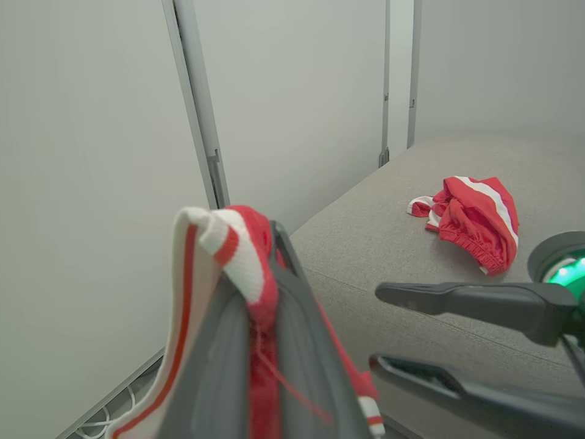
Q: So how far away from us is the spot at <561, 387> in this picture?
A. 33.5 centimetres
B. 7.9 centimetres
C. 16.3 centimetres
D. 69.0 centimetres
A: A
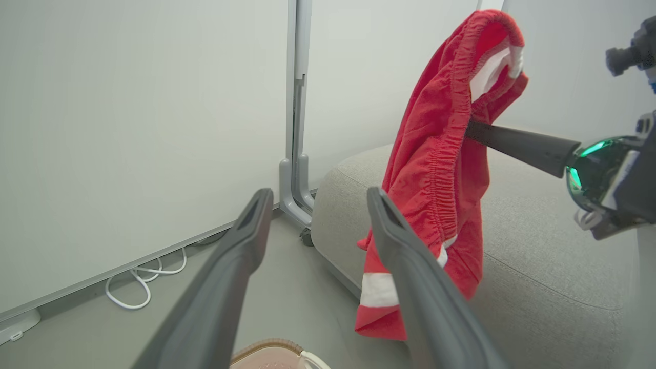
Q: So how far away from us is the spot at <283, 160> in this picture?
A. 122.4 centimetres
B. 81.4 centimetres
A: B
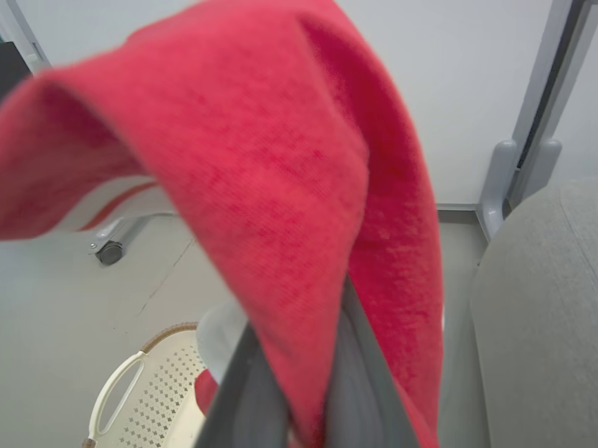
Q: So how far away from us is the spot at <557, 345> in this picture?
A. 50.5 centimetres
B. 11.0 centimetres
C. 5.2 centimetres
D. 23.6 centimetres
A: D
